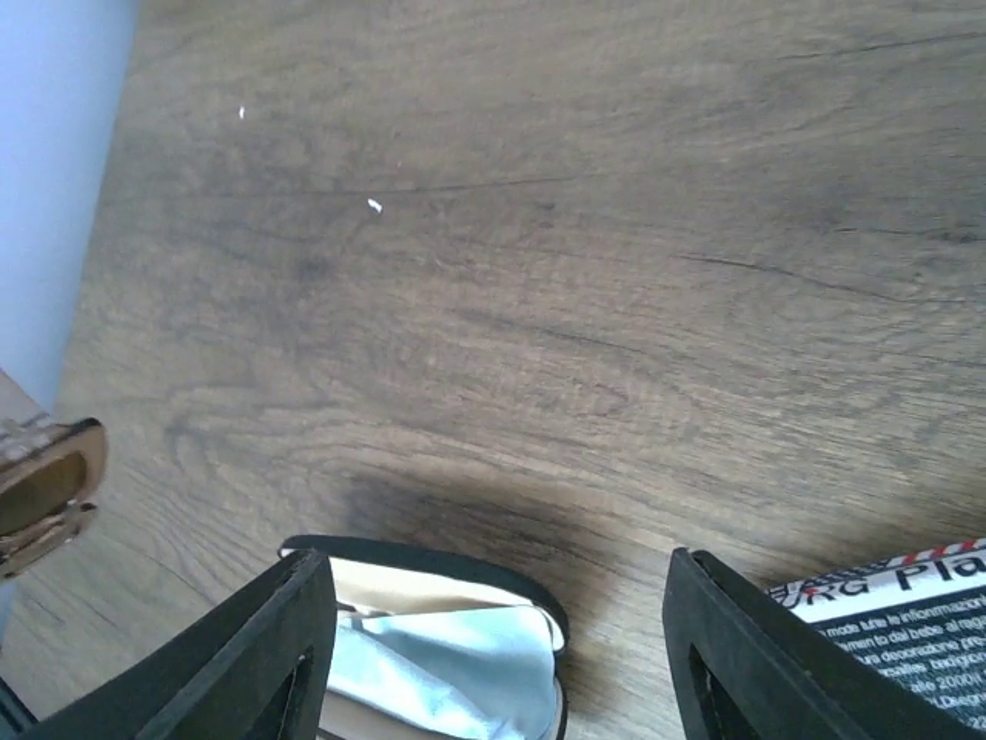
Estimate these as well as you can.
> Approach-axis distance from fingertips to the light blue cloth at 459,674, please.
121 mm
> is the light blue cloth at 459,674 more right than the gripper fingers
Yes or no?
no
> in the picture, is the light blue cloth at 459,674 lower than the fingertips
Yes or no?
yes
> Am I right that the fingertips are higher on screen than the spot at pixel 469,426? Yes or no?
no
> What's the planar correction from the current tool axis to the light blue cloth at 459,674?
17 mm left, 175 mm down
